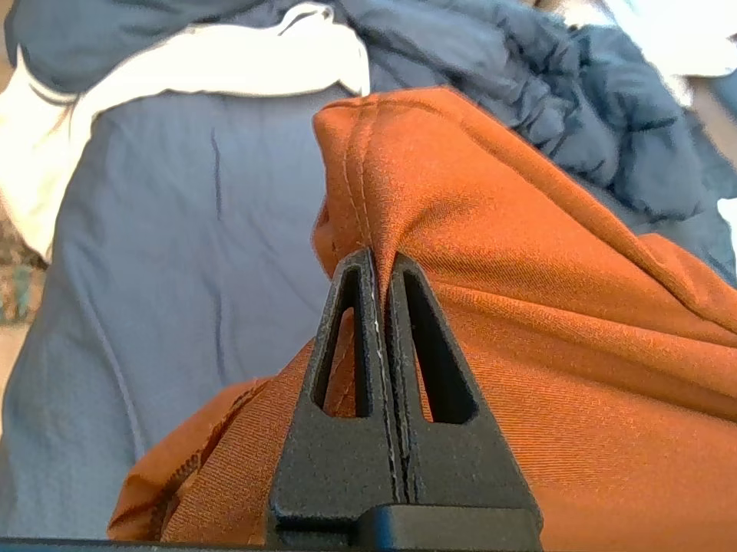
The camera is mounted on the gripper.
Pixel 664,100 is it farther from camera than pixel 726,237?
no
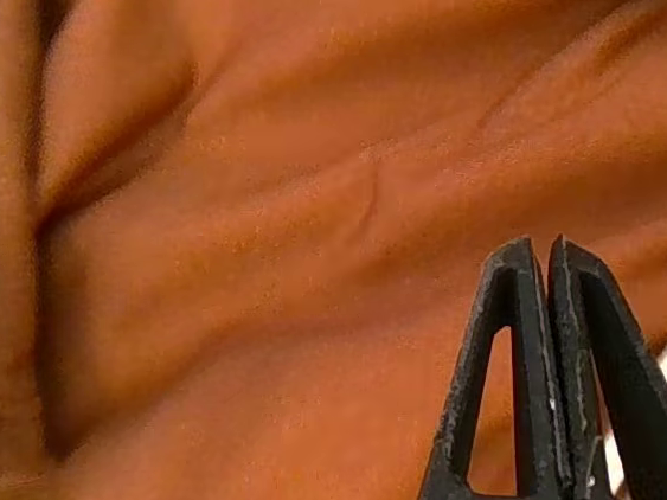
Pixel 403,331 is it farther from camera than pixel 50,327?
no
